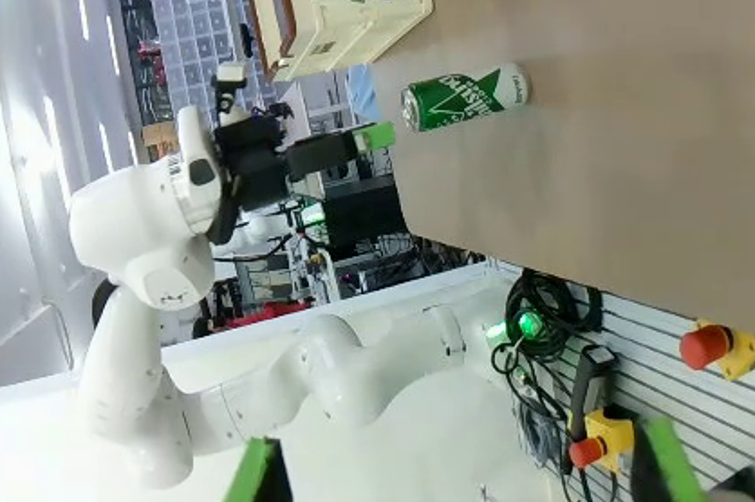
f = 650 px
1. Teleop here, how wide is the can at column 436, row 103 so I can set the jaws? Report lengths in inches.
Somewhere near 1.8 in.
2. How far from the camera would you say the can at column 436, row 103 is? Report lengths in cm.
The camera is 64.3 cm from the can at column 436, row 103.
